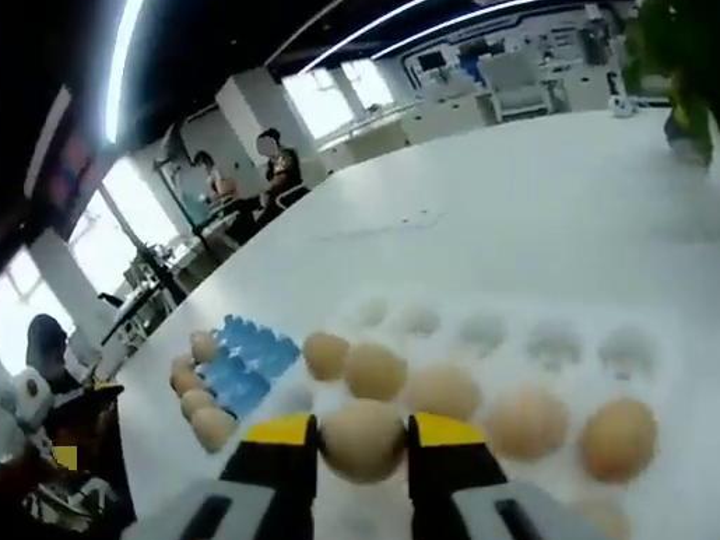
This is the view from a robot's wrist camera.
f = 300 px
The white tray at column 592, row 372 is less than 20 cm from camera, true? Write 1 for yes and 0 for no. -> 1
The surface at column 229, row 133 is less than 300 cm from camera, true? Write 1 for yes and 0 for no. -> 0
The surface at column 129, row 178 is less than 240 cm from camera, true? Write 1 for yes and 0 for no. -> 0
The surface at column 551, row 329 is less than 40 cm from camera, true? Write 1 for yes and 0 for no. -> 1
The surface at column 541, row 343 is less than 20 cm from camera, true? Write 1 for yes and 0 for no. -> 1
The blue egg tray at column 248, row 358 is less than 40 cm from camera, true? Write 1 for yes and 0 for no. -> 1
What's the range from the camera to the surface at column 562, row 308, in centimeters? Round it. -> 16 cm.
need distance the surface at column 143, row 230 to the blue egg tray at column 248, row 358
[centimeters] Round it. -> 473 cm.
